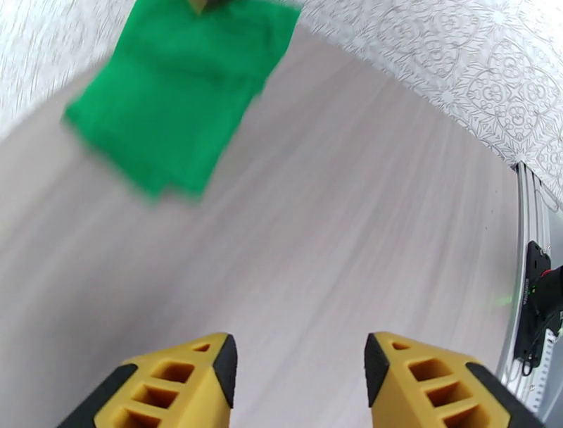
> Tell me the distance between the camera and the spot at (486, 18). (Unit: centimeters)
34.4 cm.
> Which is nearer in depth, the spot at (506, 310) or the spot at (198, 30)?
The spot at (198, 30).
> Please identify which of the spot at (367, 281) and the spot at (109, 235) is nearest the camera.
The spot at (109, 235).
> In terms of distance from the camera, by what margin does the spot at (497, 192) exceed the spot at (264, 369) (centimeters)?
20.0 cm.
> Distance between the spot at (497, 192) and the spot at (486, 18) please
(Unit: centimeters)
32.2 cm.
> Give the 3D distance separating the spot at (506, 310) and the spot at (367, 281). (Unit: centimeters)
22.6 cm.
